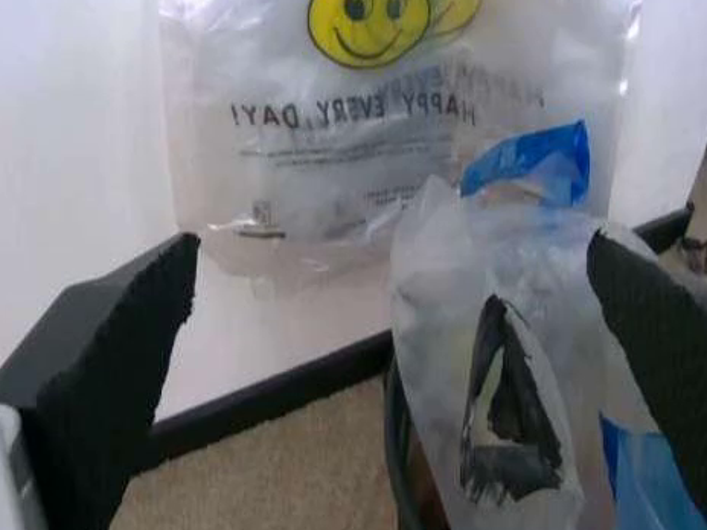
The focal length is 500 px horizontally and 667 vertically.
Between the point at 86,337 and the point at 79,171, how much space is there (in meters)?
0.360

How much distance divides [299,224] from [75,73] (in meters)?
0.185

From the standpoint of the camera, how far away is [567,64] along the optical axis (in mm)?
364

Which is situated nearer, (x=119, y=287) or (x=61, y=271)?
(x=119, y=287)

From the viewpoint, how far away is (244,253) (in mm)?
410

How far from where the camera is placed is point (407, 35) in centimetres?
39.6

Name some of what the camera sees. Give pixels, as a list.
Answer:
- bag (508, 367)

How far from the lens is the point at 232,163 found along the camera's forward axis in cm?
37.7

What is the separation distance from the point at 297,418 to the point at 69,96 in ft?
1.213

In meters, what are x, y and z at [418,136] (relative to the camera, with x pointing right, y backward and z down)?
(0.058, -0.433, -0.085)

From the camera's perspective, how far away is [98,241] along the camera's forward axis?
0.425m

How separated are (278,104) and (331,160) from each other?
0.187ft

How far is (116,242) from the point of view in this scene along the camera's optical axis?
1.419 ft

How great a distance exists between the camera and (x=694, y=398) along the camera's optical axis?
8.9cm

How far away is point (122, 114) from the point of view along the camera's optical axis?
385mm

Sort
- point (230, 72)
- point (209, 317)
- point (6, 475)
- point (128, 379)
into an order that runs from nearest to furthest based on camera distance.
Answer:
point (6, 475) < point (128, 379) < point (230, 72) < point (209, 317)

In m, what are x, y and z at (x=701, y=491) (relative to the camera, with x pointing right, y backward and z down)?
(0.061, -0.087, 0.030)
